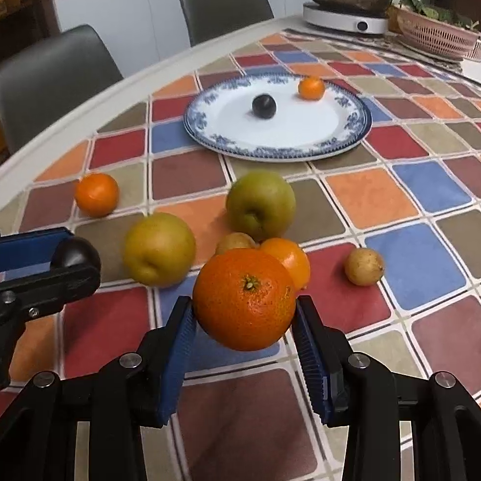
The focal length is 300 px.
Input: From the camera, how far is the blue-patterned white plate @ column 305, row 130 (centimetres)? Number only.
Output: 31
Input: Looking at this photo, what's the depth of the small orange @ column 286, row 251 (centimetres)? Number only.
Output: 18
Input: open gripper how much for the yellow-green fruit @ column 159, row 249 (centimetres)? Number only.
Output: 5
